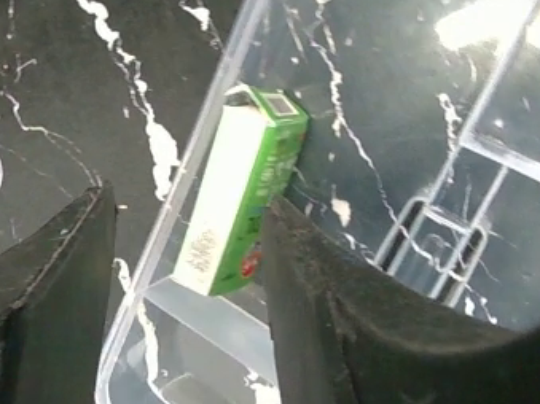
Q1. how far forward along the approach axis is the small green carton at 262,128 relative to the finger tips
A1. Looks like 1.3 in.

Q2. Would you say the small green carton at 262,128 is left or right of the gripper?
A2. right

